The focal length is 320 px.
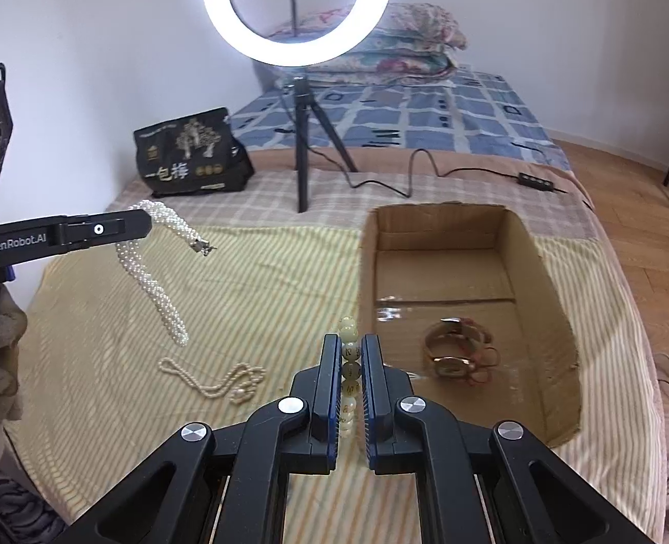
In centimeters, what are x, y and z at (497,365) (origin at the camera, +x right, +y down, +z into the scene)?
(15.0, 8.8, 25.5)

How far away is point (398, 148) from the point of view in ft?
1.882

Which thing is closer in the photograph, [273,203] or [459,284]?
[459,284]

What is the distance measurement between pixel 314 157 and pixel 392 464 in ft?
1.923

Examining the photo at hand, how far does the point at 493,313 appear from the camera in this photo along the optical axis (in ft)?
0.969

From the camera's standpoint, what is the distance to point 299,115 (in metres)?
0.425

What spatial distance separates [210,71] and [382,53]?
59.7cm

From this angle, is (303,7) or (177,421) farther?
(303,7)

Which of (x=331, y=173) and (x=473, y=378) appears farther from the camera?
(x=331, y=173)

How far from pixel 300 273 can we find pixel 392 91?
868 mm

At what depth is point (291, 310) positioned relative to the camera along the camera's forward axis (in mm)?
339

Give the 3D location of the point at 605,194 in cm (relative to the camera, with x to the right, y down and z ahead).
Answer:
(114.6, -32.1, 94.2)

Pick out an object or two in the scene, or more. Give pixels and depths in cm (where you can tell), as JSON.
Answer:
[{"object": "pale green bead bracelet", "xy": [350, 332]}, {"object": "strand", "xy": [152, 275]}, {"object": "black printed bag", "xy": [191, 154], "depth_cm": 50.7}, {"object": "cardboard box", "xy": [521, 297], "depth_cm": 28.6}, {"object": "thin pearl necklace", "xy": [213, 392]}, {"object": "black tripod", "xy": [301, 147], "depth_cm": 44.3}]

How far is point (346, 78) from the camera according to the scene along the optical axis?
1.015 metres

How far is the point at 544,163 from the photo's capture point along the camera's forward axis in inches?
20.87

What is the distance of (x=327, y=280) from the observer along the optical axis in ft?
1.188

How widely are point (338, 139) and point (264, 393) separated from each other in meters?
0.394

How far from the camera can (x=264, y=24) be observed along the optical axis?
0.998m
